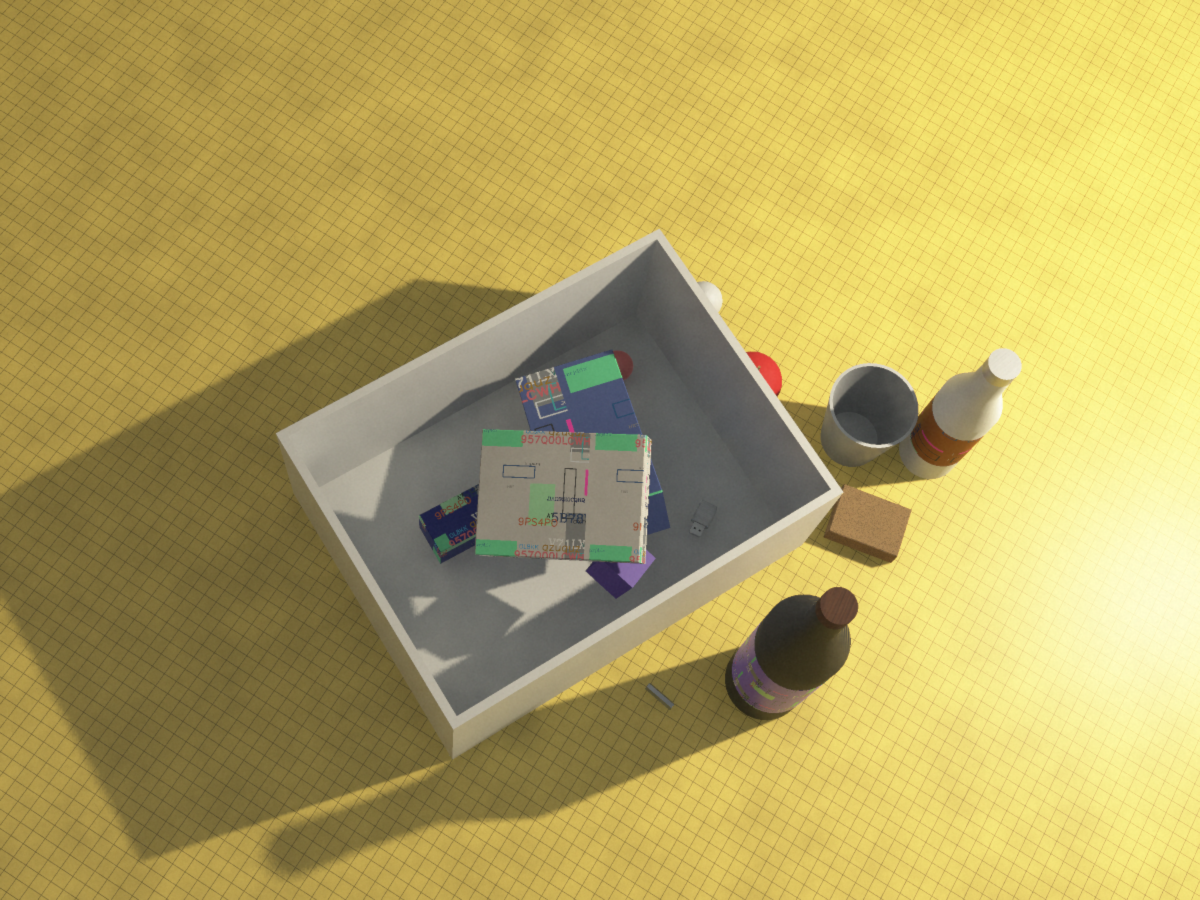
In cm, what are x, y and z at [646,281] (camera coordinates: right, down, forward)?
(4.6, -16.5, 151.7)

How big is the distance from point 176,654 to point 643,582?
0.444 metres

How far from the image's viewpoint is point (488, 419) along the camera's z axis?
1539mm

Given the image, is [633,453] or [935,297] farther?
[935,297]

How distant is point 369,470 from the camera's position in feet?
4.952

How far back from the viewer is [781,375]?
1545 mm

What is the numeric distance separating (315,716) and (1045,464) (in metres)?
0.771

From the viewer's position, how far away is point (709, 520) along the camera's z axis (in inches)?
59.66

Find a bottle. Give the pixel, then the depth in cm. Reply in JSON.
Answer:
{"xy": [959, 416], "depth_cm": 142.6}

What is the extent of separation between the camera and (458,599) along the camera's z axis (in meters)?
1.475

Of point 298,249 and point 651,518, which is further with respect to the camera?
point 298,249

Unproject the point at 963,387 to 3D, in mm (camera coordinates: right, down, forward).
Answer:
(332, -57, 1413)

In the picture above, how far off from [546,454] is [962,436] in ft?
1.319

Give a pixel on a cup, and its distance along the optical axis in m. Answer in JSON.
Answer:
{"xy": [867, 414], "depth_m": 1.571}

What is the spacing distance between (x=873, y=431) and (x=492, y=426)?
1.269ft

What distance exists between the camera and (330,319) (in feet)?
5.123

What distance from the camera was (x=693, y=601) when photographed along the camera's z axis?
1.430m

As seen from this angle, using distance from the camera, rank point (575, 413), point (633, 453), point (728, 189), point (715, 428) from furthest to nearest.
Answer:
point (728, 189)
point (715, 428)
point (575, 413)
point (633, 453)

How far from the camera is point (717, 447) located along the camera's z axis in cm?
155.2
